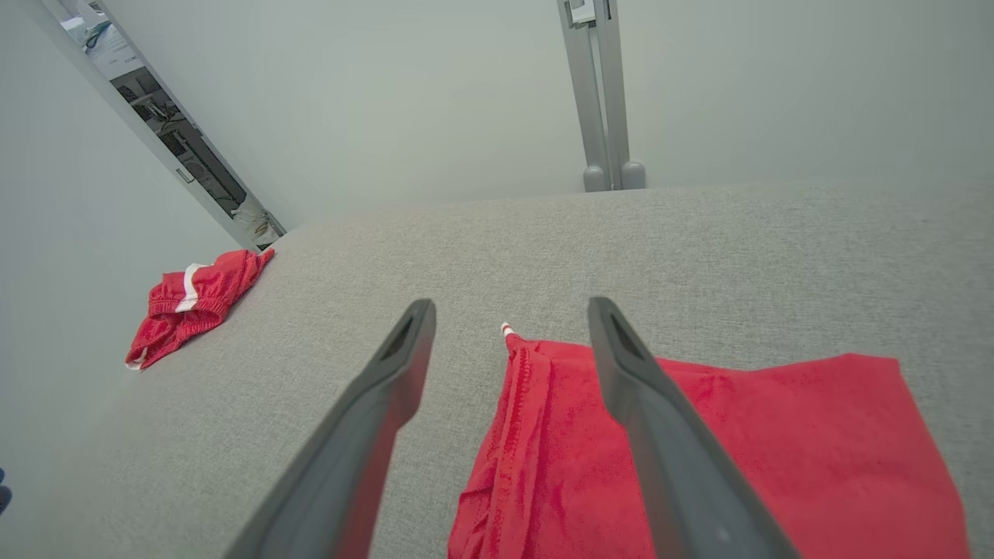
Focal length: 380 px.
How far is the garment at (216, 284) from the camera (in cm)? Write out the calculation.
Physical size ≈ 20.7 cm
Endpoints: (137, 331), (272, 251)
Apparent size = sqrt((272 - 137)^2 + (331 - 251)^2) = 157 px
Distance from the camera = focal length * physical size / apparent size = 380 * 20.7 / 157 = 50.1 cm
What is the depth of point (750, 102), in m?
0.556
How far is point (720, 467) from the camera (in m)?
0.060
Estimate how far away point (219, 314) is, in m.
0.465
